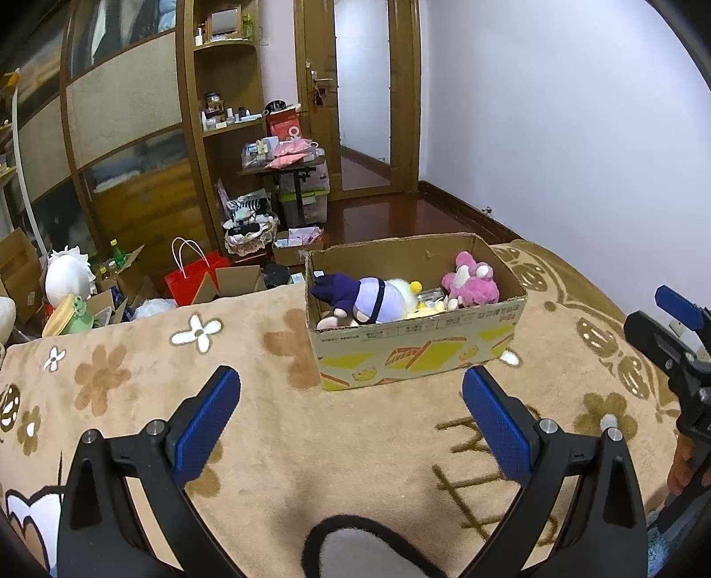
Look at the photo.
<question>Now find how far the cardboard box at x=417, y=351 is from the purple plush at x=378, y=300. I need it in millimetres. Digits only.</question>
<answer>69</answer>
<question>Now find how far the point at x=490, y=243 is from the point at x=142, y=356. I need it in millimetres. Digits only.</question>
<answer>1692</answer>
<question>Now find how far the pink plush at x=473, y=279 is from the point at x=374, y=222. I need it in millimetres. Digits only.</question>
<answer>1505</answer>
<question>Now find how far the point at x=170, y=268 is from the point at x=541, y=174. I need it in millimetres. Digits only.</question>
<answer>2009</answer>
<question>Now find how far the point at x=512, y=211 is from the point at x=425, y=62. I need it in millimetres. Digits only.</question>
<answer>1325</answer>
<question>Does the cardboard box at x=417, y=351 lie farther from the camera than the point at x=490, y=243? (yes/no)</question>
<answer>no</answer>
